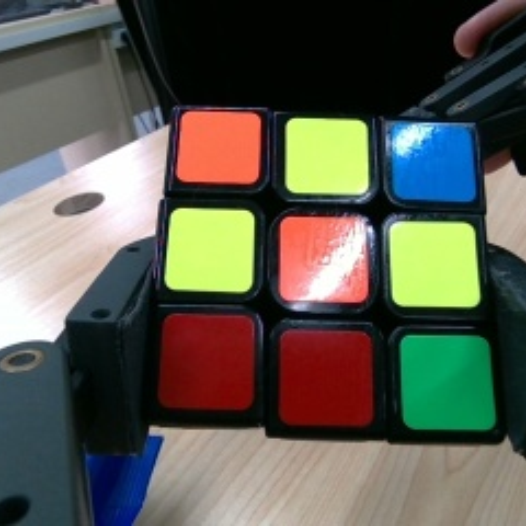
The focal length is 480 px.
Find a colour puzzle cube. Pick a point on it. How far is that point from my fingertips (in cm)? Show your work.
Where the fingertips would meet: pixel (302, 271), depth ≈ 11.2 cm
Colour puzzle cube: pixel (327, 342), depth ≈ 8.0 cm
Ahead = object depth - fingertip depth = 8.0 - 11.2 = -3.2 cm
Right of the fingertips ≈ 0.2 cm
Down from the fingertips ≈ 1.2 cm
Straight-line distance = √(ahead² + right² + down²) = √((-3.2)² + 0.2² + 1.2²) = 3.4 cm
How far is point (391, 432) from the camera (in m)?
0.078
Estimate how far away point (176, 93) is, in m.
1.418
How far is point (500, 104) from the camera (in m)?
0.162
